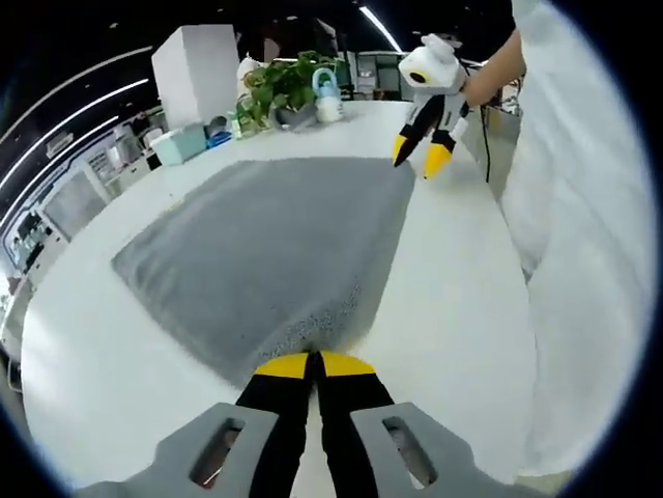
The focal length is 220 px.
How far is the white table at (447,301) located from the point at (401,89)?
Looks like 764.4 cm.

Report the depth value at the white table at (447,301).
It's about 13.5 cm away.

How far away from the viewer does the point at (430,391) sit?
Its depth is about 9.4 cm.

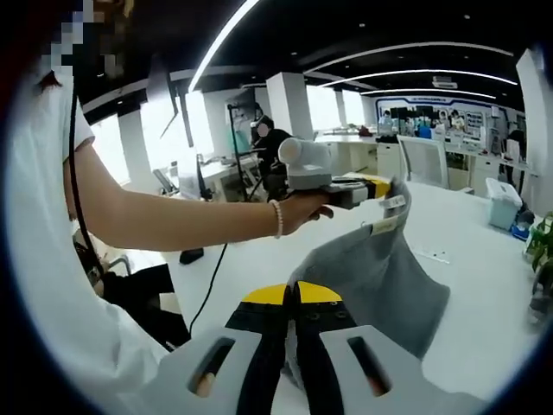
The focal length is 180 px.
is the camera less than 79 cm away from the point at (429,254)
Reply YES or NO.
YES

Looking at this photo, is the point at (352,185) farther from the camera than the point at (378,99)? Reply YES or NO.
NO

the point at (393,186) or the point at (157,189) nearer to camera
The point at (393,186) sits closer.

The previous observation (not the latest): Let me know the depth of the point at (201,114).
Close to 238.5 cm.

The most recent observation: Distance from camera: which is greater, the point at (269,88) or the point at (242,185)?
It would be the point at (269,88).

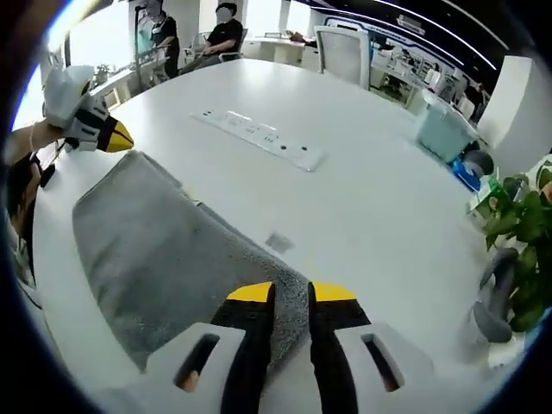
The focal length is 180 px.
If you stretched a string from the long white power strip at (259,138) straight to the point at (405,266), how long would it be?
I'd say 28.3 cm.

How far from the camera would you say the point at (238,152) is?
Its depth is about 25.7 cm.

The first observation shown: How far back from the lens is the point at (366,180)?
Estimated at 27.8 cm.

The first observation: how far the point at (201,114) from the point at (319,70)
290.6 cm

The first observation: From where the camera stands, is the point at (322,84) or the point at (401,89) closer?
The point at (322,84), it seems.

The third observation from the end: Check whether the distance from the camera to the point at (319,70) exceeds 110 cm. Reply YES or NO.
NO

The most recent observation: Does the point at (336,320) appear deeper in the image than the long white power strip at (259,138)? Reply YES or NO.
NO

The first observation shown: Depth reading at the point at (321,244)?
Its depth is about 19.3 cm.

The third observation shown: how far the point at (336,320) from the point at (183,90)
I get 64.4 cm.

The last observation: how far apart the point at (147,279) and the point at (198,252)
Best guess: 6.6 cm.

